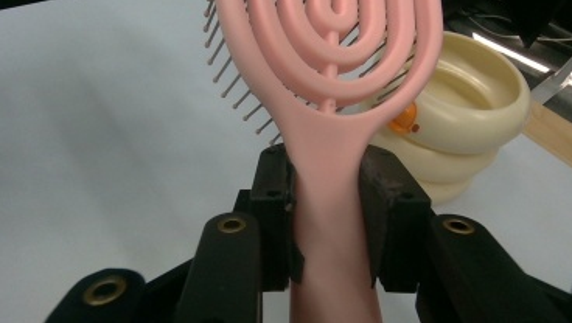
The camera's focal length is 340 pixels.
Calculate the distance from pixel <530, 252> to pixel <122, 202>. In mm, please. A rough figure will do.

301

Can you tell how far pixel <139, 62> is from the camera in mm? A rough figure will do.

334

From pixel <100, 93>, how far is pixel <524, 201> in mm? A rough figure will do.

377

Work out which of pixel <122, 202> and pixel <100, 93> is closer to the camera.

pixel <122, 202>

Looking at this photo, what's the depth of pixel <129, 188> in mm? A rough figure will do.

250

What is the distance between the camera and pixel <524, 201> in mm? A rough figure will do.

275

